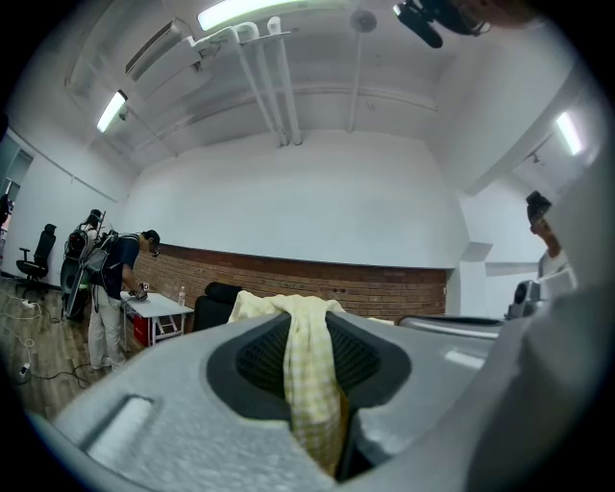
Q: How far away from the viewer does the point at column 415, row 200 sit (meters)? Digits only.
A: 1.25
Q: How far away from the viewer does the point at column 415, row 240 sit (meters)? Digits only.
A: 1.15
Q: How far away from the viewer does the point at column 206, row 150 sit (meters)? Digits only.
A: 1.78
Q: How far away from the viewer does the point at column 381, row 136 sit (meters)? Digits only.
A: 1.50
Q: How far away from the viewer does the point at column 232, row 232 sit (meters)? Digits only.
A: 1.36
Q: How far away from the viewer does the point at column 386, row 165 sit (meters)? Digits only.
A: 1.38
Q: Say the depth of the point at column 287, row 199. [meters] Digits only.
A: 1.38
